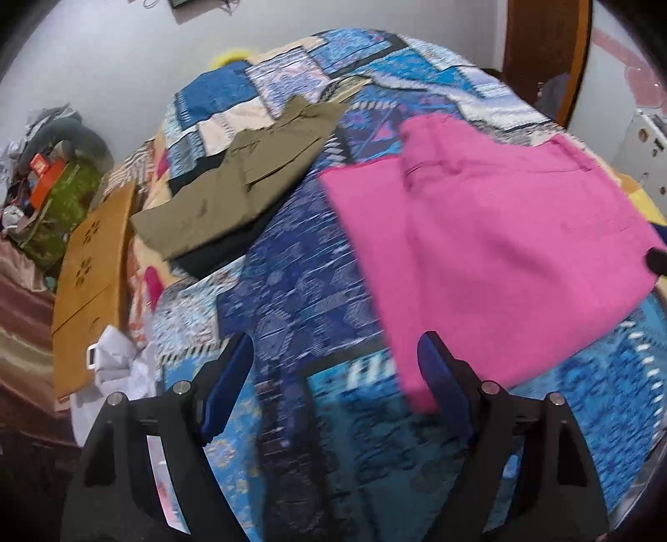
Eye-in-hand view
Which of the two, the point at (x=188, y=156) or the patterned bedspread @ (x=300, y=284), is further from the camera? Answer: point at (x=188, y=156)
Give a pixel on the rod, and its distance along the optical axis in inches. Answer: Can't see any rod.
